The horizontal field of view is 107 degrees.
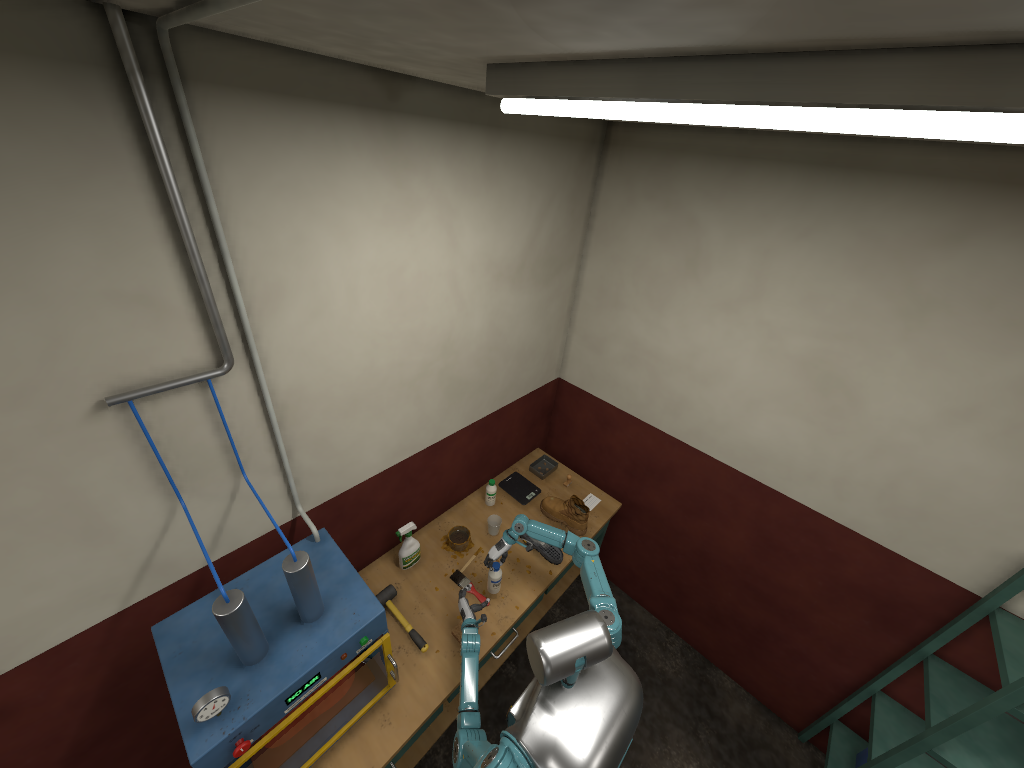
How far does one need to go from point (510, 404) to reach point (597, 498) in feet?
2.601

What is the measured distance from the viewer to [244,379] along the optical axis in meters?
1.062

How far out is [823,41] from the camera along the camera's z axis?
1.390 ft

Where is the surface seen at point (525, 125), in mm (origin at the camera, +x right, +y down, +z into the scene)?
(49, -942, 1398)

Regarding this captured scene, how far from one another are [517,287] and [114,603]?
1.688 m

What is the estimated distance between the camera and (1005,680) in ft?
3.846

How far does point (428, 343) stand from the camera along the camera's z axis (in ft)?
4.935

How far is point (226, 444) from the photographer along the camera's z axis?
3.612ft

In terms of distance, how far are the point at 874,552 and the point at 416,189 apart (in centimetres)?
223.9

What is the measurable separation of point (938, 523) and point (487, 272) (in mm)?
1934

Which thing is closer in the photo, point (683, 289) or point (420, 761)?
point (683, 289)

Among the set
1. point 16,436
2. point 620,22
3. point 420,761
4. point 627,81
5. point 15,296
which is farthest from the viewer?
point 420,761

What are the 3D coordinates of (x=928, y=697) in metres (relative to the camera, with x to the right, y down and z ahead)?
(1.543, 1.162, 1.422)

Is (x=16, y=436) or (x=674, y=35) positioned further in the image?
(x=16, y=436)

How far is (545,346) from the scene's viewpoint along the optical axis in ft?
7.086

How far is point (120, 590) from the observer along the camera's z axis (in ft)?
3.474

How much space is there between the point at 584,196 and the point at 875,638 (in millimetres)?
2371

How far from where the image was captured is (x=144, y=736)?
1.315 metres

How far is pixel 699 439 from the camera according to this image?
193.3 centimetres

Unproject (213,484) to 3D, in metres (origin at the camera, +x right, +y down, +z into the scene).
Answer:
(-0.873, 0.294, 1.122)

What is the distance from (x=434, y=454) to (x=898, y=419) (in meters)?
1.834

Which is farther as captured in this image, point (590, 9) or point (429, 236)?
point (429, 236)

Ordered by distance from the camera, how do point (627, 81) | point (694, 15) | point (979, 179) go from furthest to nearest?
1. point (979, 179)
2. point (627, 81)
3. point (694, 15)
